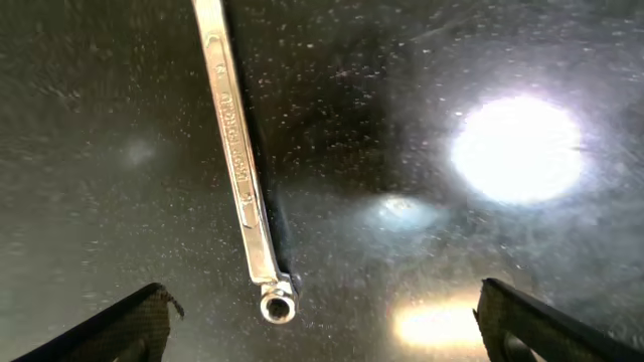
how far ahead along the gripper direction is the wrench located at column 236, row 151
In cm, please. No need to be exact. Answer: About 6 cm.
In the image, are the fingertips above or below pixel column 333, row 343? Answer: Above.
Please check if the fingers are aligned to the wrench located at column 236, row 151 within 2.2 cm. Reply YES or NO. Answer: NO
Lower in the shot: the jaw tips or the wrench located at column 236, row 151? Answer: The jaw tips.
